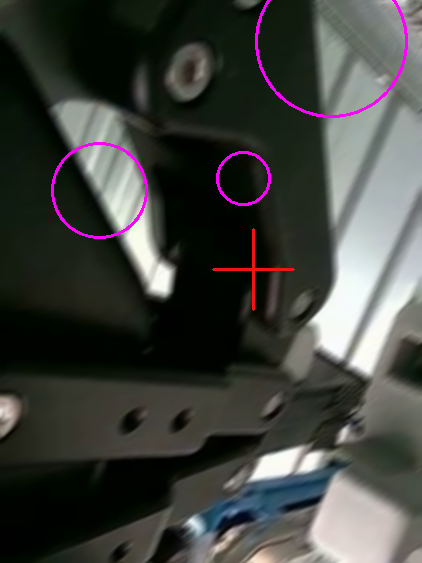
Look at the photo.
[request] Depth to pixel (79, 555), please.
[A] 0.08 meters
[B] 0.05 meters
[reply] A
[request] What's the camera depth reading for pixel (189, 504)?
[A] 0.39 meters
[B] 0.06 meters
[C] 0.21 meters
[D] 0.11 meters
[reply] D
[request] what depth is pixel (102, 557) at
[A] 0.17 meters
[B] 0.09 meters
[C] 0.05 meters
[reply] B
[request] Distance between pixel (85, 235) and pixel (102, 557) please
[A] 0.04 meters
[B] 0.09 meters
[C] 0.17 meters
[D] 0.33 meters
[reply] A
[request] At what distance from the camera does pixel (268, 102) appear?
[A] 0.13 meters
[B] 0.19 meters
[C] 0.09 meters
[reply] C
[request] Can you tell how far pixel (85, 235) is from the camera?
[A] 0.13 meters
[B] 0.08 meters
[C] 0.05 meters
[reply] B
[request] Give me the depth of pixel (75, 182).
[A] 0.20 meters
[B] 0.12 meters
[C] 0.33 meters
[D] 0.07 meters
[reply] D
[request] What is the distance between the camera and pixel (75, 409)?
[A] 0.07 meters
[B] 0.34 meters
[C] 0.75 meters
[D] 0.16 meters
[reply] A
